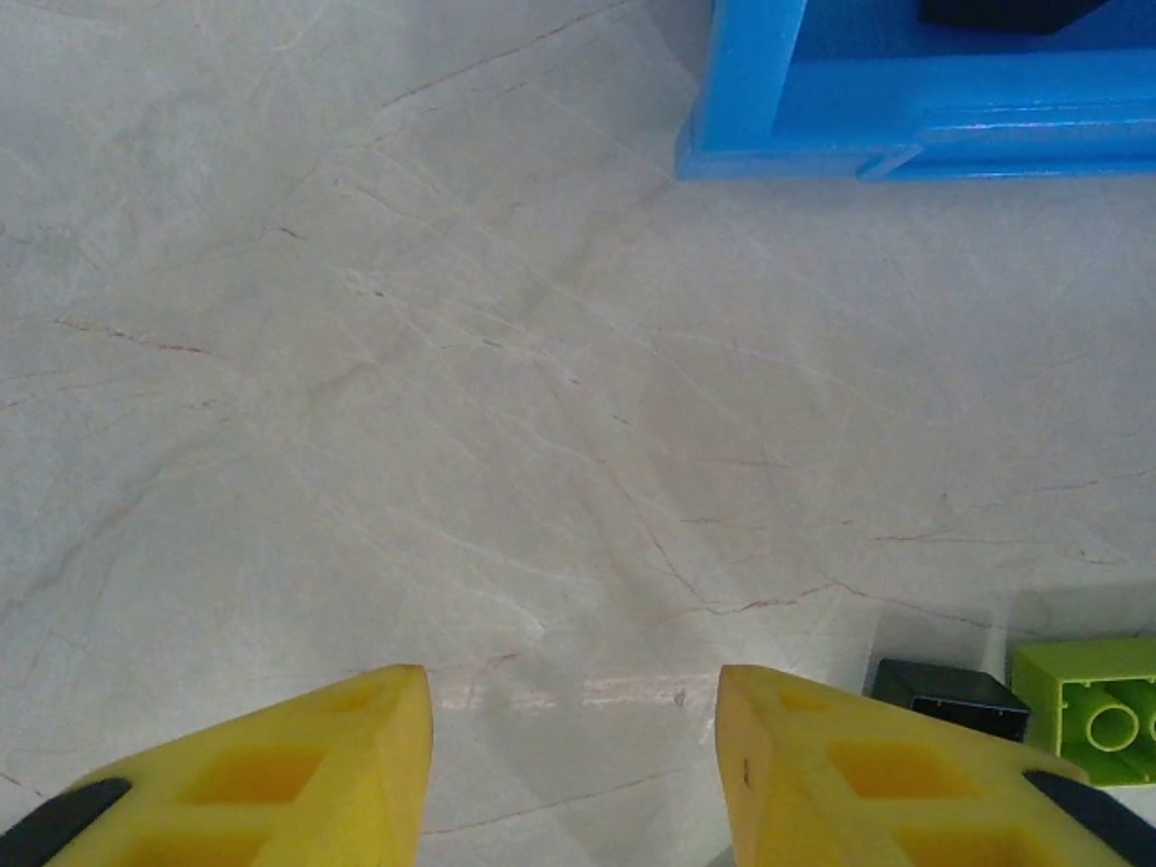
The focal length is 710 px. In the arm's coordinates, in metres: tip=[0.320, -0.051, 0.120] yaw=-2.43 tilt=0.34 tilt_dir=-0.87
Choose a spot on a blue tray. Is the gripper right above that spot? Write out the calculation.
Blue tray: at (820, 85)
Spot straight below the gripper: (569, 522)
Gap right in the picture ~ 0.046 m
Gap up in the picture ~ 0.093 m
Picture right, in the arm's axes = (cos(yaw), sin(yaw)) = (cos(-2.43), sin(-2.43)) = (-0.757, -0.653)
Picture up, in the arm's axes = (-sin(yaw), cos(yaw)) = (0.653, -0.757)
Move = gap right * picture right + gap up * picture up = 0.046 * (-0.757, -0.653) + 0.093 * (0.653, -0.757) = (0.026, -0.100) m
Target = tip + move = (0.320, -0.051) + (0.026, -0.100) = (0.346, -0.151) m
Length of the move = sqrt(0.026**2 + (-0.100)**2) = 0.103 m
Lined up (within 0.02 m)? 0.103 >= 0.02, so no
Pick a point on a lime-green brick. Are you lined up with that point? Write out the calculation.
Lime-green brick: at (1090, 690)
Spot straight below the gripper: (569, 522)
Gap right in the picture ~ 0.135 m
Gap up in the picture ~ -0.042 m
Picture right, in the arm's axes = (cos(yaw), sin(yaw)) = (cos(-2.43), sin(-2.43)) = (-0.757, -0.653)
Picture up, in the arm's axes = (-sin(yaw), cos(yaw)) = (0.653, -0.757)
Move = gap right * picture right + gap up * picture up = 0.135 * (-0.757, -0.653) + (-0.042) * (0.653, -0.757) = (-0.130, -0.056) m
Target = tip + move = (0.320, -0.051) + (-0.130, -0.056) = (0.190, -0.107) m
Length of the move = sqrt((-0.130)**2 + (-0.056)**2) = 0.142 m
Lined up (within 0.02 m)? 0.142 >= 0.02, so no
